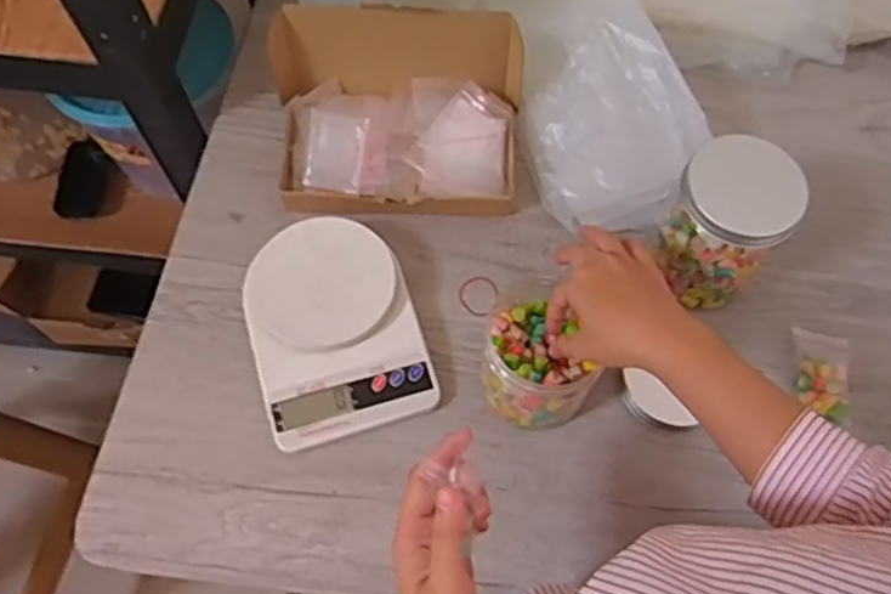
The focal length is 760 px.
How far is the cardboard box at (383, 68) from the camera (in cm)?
66.2
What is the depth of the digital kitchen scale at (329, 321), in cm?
60.0
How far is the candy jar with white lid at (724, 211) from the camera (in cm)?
59.9
